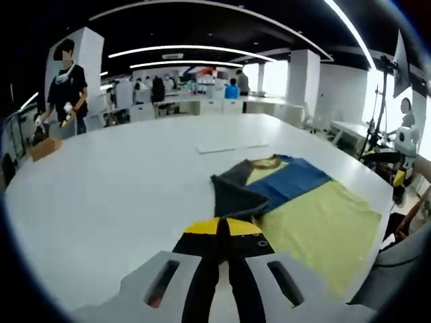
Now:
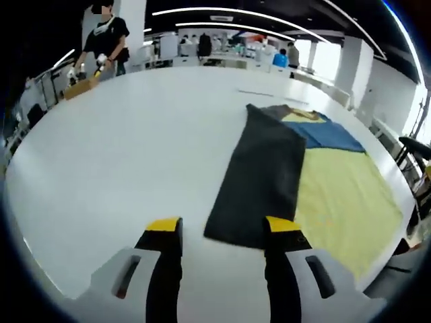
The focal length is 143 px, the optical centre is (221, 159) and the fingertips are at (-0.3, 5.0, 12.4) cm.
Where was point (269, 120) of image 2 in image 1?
[235, 190]
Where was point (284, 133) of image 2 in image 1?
[251, 203]
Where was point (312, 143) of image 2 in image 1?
[280, 200]
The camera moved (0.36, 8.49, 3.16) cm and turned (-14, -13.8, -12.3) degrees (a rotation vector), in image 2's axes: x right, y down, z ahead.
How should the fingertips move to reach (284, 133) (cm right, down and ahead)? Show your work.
Match in image 1: (251, 203)
Lens distortion: too large to triangulate
Depth by eye ≈ 23.9 cm
Right of the camera ≈ 11.4 cm
Down from the camera ≈ -4.6 cm
Offset = (right, down, depth) − fingertips = (11.4, -4.6, 23.9) − (-0.3, 5.0, 12.4) = (11.7, -9.6, 11.5) cm
Between the fingers? no
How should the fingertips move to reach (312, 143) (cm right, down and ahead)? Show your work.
Match in image 1: (280, 200)
Lens distortion: too large to triangulate
Depth by eye ≈ 23.7 cm
Right of the camera ≈ 17.7 cm
Down from the camera ≈ -3.0 cm
Offset = (right, down, depth) − fingertips = (17.7, -3.0, 23.7) − (-0.3, 5.0, 12.4) = (18.0, -8.0, 11.3) cm
Between the fingers? no
